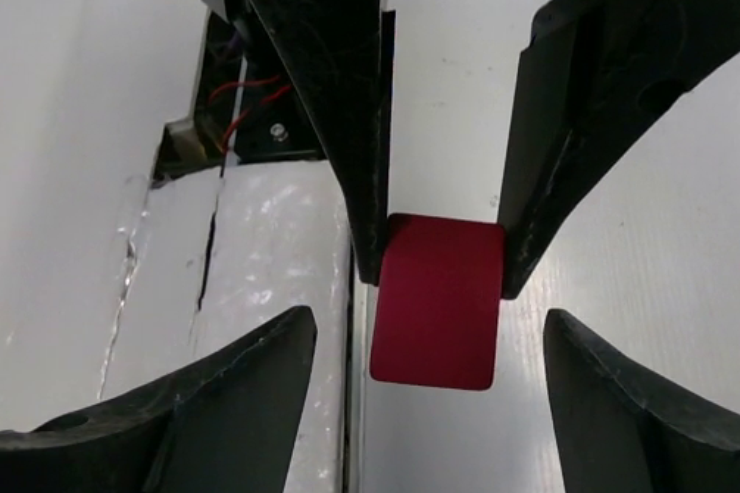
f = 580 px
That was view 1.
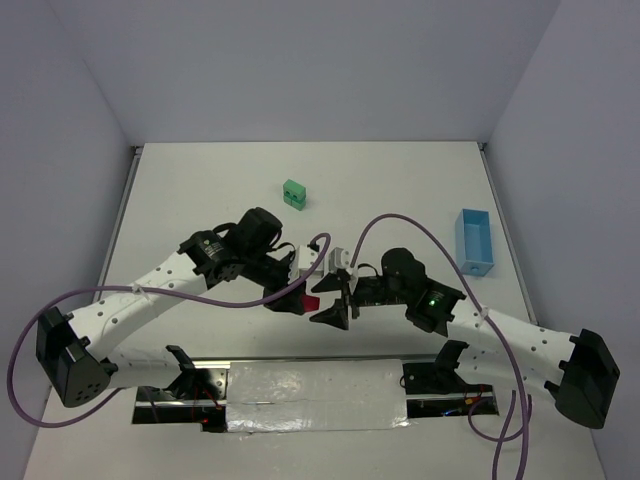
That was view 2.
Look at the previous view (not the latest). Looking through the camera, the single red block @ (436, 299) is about 0.138 m away.
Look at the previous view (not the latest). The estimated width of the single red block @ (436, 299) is 0.029 m.
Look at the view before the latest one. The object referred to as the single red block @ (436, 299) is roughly 0.041 m long.
